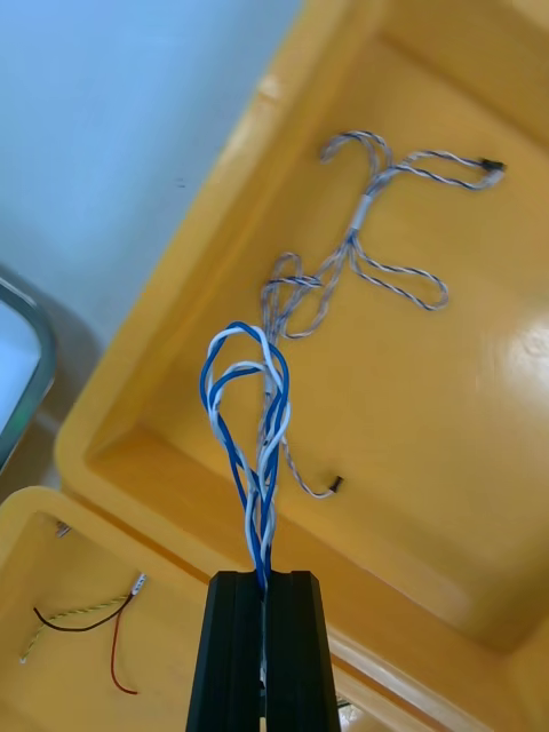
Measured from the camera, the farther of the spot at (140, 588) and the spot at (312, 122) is the spot at (140, 588).
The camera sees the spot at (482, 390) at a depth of 27.0cm.
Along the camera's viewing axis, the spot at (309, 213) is 25.8cm out.
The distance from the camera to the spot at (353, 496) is 29.2cm.
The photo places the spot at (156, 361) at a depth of 26.9cm.
